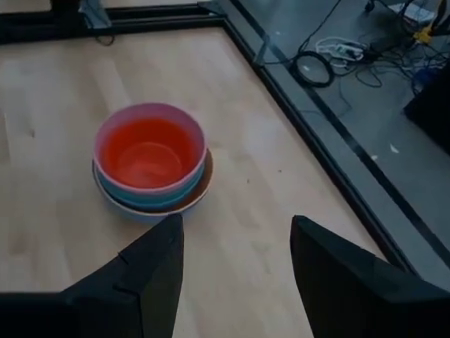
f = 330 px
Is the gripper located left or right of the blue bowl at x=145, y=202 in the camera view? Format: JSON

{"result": "right"}

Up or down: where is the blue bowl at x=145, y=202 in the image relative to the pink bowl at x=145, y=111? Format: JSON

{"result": "down"}

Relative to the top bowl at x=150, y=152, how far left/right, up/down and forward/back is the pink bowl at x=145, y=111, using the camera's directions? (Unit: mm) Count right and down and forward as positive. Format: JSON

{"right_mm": -4, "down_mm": -58, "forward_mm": -25}

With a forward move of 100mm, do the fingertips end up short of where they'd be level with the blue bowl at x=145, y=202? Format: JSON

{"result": true}

